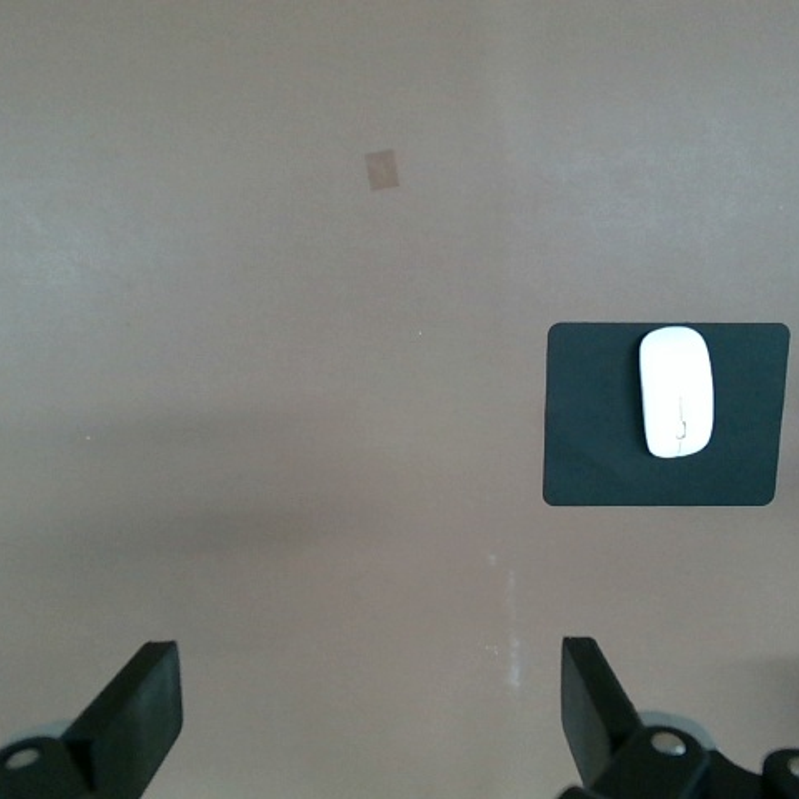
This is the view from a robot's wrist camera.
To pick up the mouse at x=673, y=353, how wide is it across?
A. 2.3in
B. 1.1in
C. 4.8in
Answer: A
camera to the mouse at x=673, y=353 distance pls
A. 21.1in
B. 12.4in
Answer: A
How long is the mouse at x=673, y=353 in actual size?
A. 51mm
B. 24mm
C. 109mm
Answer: C
